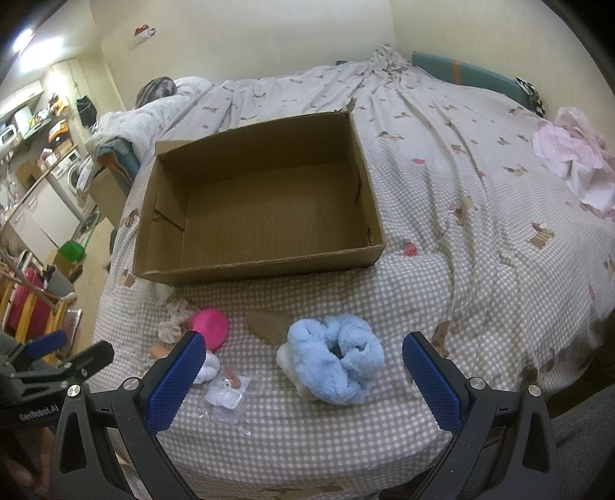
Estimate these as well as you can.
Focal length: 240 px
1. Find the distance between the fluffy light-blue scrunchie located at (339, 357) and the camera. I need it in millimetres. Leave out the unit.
197
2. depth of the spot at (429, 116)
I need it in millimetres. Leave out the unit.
520
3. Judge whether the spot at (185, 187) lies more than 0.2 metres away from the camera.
Yes
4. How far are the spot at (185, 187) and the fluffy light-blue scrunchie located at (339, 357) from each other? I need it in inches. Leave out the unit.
14.0
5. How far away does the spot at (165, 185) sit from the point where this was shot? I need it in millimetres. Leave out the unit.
298
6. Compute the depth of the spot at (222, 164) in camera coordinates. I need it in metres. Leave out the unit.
0.322
